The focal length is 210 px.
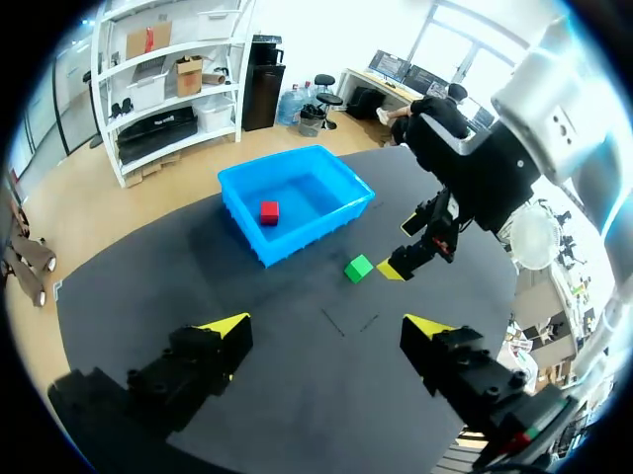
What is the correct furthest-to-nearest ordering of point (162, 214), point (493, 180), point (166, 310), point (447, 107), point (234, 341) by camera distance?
point (447, 107)
point (162, 214)
point (166, 310)
point (493, 180)
point (234, 341)

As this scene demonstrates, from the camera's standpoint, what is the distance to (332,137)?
6.656ft

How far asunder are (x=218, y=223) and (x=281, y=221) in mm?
113

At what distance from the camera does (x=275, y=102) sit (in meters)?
1.62

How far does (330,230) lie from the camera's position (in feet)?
1.22

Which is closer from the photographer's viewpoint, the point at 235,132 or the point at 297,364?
the point at 297,364

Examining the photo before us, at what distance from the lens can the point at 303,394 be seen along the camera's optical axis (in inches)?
8.52

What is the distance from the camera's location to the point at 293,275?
0.31 m

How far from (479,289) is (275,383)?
0.50m

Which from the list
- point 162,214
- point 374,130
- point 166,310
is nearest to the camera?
point 166,310

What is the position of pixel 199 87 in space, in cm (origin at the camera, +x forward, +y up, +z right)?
(90.7, 103.5, -84.9)

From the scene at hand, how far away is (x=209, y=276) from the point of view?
0.889 feet

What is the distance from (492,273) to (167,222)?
2.650 ft

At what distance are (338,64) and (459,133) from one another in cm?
158.5

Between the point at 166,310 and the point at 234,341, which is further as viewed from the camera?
the point at 166,310

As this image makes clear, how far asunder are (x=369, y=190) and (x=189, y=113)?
1740mm

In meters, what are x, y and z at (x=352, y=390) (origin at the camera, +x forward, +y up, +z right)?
(0.236, -0.209, 0.037)

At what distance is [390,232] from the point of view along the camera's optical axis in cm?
42.5

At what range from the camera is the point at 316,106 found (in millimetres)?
1894

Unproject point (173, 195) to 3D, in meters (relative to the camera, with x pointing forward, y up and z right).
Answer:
(1.122, 0.319, -1.044)

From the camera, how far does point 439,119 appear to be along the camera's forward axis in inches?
55.02

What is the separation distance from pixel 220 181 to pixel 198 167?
4.567ft
